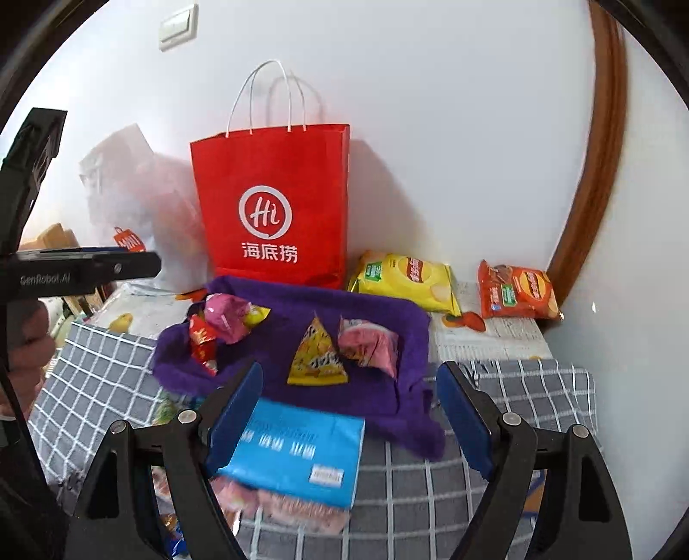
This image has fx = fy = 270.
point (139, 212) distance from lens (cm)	30.4
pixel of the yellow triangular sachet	(317, 356)
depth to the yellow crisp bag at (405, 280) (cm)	43.1
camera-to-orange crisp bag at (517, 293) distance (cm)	42.7
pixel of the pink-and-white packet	(370, 345)
